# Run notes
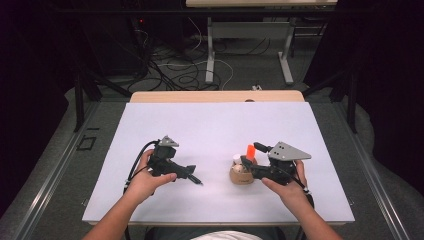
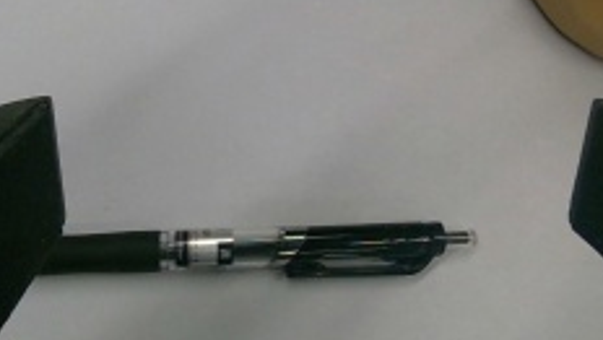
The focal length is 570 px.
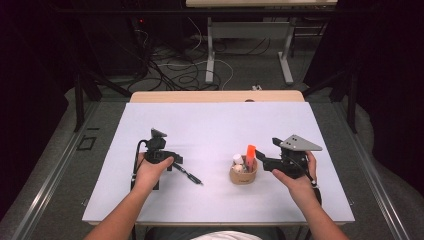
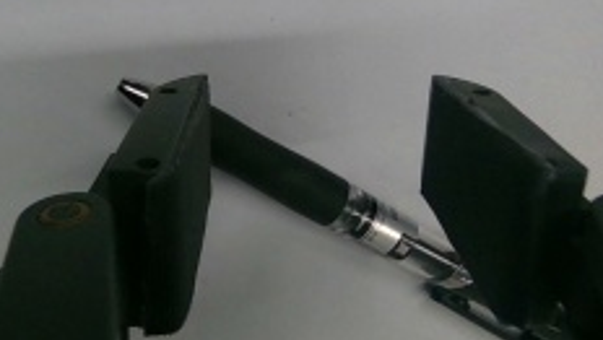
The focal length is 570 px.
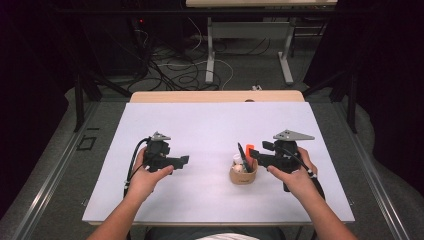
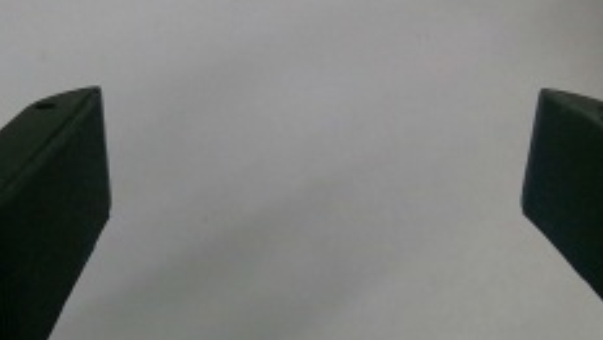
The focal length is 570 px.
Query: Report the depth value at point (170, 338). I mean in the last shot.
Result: Around 16.6cm
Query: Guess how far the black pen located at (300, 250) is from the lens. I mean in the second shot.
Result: Around 17.0cm
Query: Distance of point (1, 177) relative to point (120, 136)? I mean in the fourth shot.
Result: Around 2.4cm
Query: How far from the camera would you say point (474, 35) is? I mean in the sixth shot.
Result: Around 22.5cm
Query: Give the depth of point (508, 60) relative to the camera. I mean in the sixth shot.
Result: Around 22.5cm
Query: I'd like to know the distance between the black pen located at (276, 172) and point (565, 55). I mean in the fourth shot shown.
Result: Around 10.1cm
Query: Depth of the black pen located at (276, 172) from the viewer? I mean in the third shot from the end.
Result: Around 12.3cm
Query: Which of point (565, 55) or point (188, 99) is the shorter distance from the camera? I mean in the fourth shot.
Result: Point (188, 99)
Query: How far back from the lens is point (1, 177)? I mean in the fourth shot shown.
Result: Around 10.8cm
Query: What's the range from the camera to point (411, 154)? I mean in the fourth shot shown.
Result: Around 14.7cm
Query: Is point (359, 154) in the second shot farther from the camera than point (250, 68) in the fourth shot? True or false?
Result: True
